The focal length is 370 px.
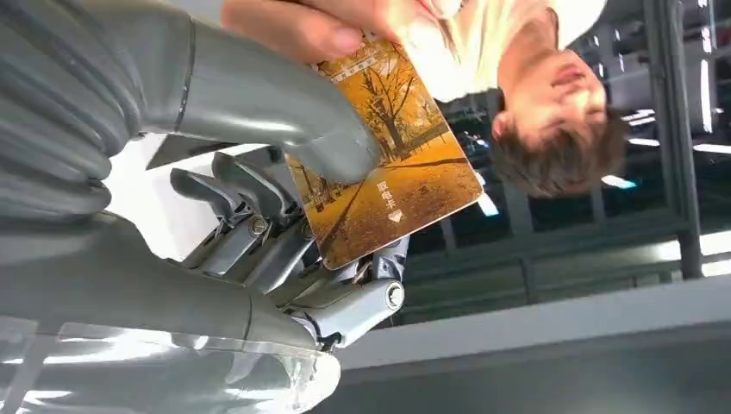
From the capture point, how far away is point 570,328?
3.03m

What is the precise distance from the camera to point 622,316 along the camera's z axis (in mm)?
2952

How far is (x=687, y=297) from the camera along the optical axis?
285.2cm

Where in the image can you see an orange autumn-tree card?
[384, 165]

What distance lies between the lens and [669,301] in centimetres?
287.9

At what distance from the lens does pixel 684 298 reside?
112.44 inches
